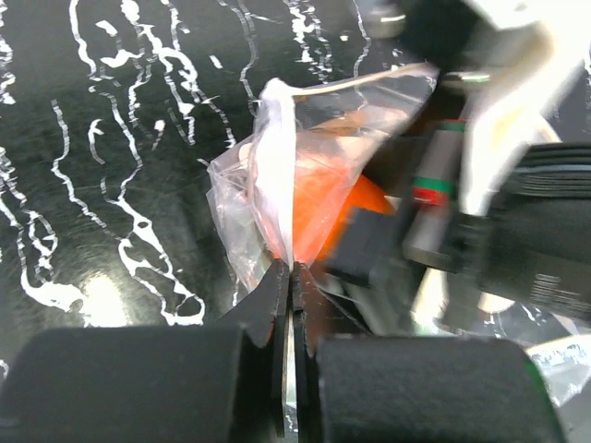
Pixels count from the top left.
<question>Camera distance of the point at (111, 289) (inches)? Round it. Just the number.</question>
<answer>9</answer>
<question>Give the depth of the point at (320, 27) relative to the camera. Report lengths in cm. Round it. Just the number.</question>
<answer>27</answer>
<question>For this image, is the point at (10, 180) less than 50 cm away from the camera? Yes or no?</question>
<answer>Yes</answer>
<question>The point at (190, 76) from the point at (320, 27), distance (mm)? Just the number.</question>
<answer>107</answer>
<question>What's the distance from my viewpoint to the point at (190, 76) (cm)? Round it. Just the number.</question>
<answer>24</answer>
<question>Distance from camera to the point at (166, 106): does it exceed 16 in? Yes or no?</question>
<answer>No</answer>
